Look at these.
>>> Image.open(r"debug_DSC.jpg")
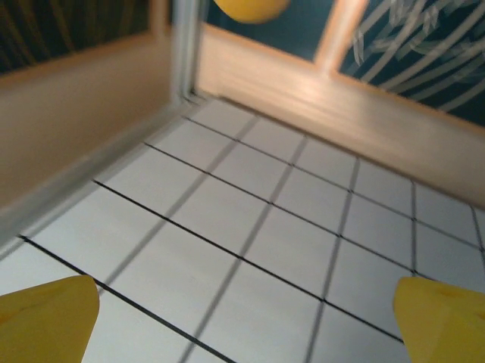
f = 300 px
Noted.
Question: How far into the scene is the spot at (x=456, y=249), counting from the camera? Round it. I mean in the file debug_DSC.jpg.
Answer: 42 cm.

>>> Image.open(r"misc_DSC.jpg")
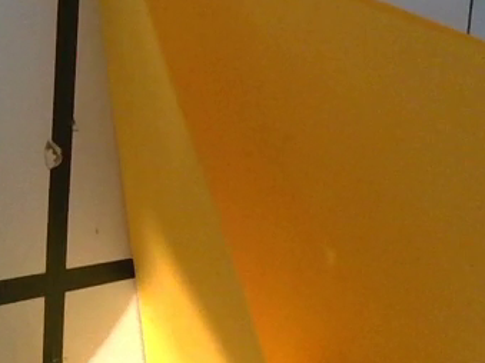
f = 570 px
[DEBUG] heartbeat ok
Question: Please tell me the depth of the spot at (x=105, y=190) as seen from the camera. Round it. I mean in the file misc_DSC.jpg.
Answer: 10 cm.

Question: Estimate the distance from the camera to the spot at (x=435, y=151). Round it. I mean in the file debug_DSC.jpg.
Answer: 51 cm.

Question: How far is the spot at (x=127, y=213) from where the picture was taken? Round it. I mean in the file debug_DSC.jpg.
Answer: 35 cm.

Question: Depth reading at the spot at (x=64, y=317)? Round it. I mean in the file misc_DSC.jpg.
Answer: 9 cm.

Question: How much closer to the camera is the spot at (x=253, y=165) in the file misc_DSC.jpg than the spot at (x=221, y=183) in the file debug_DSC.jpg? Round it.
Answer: 30 cm.

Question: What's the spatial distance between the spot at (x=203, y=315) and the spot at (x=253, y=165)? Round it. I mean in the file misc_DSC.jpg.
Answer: 4 cm.

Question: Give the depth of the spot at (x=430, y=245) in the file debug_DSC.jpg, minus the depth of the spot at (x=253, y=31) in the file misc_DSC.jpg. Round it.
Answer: 30 cm.

